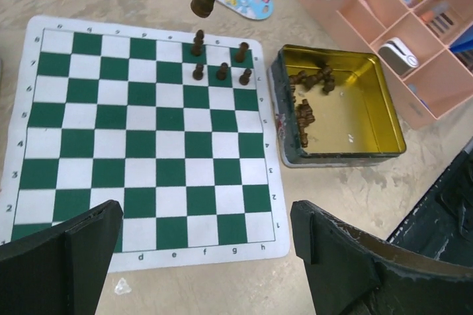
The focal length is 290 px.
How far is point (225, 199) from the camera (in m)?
0.365
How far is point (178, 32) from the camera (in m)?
0.431
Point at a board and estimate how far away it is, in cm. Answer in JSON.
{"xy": [147, 137], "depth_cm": 36.4}
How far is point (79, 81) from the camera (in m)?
0.367
